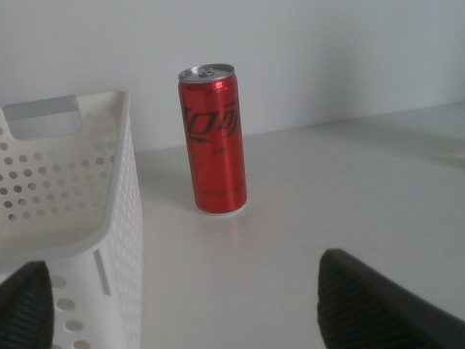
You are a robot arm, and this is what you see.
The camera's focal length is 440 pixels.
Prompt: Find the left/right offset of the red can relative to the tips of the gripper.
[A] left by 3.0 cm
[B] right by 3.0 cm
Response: [B] right by 3.0 cm

